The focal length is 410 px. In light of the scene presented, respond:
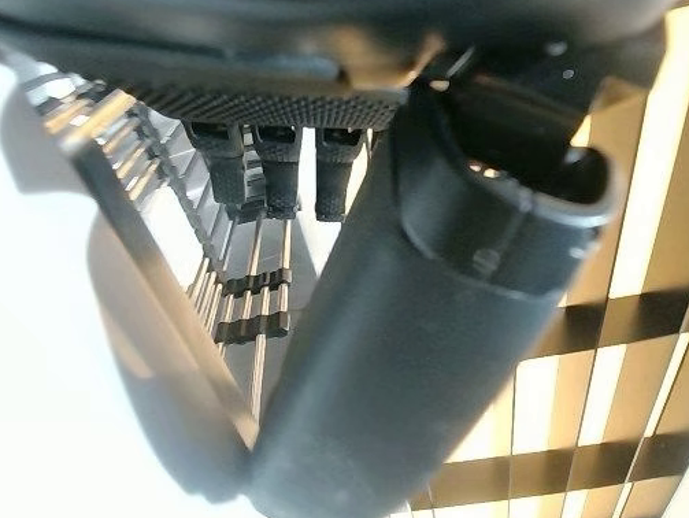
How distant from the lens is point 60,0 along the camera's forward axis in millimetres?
54

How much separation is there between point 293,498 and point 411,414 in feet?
0.128

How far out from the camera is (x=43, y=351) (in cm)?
6.6

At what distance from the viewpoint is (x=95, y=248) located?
0.074 meters

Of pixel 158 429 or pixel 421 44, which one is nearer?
pixel 421 44

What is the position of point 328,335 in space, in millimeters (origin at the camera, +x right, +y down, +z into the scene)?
(-3, 13, 68)

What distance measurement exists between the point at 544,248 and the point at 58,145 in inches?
3.19

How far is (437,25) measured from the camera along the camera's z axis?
52 millimetres

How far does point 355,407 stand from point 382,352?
0.046ft

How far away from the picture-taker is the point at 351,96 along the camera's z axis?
0.231 feet

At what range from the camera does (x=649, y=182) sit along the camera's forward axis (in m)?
0.837

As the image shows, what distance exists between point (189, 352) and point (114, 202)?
0.123ft

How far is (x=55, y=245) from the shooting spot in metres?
0.069

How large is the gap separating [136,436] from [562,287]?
8.1 cm

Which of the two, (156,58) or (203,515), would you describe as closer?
(156,58)

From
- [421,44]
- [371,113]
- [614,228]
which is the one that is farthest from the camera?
[614,228]

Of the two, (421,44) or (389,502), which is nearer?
(421,44)

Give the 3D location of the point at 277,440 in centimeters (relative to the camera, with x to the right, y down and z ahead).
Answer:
(-1.4, 3.7, 8.4)

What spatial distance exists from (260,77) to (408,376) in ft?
0.175

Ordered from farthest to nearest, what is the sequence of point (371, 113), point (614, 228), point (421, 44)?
point (614, 228), point (371, 113), point (421, 44)

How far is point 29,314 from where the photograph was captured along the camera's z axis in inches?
2.53

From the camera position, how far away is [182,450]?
91mm

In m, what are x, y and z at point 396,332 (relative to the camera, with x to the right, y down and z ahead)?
(0.008, 0.011, 0.064)
